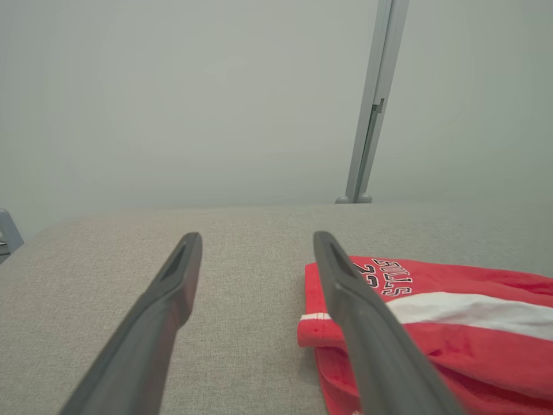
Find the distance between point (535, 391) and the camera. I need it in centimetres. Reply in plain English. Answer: The picture puts point (535, 391) at a depth of 17.8 centimetres.
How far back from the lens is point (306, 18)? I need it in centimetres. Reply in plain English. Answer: Looking through the camera, point (306, 18) is about 60.8 centimetres away.
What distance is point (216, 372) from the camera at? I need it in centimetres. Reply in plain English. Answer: Measured from the camera, point (216, 372) is 22.2 centimetres away.
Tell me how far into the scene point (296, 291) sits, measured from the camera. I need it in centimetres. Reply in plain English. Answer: The picture puts point (296, 291) at a depth of 30.1 centimetres.
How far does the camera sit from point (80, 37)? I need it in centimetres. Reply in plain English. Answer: Seen from the camera, point (80, 37) lies at a depth of 56.6 centimetres.
